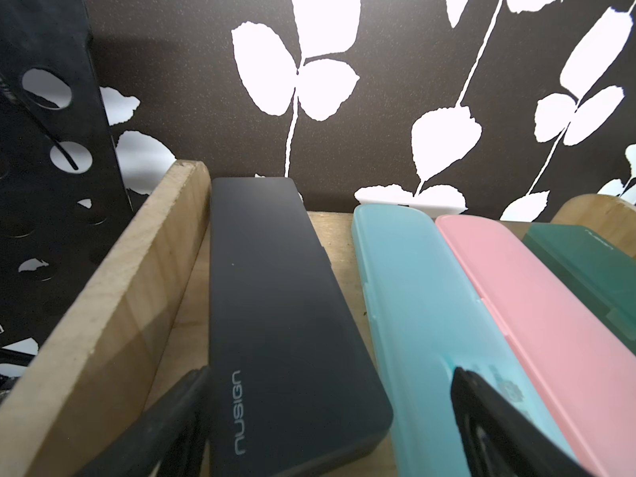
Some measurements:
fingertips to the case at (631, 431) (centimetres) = 13.9
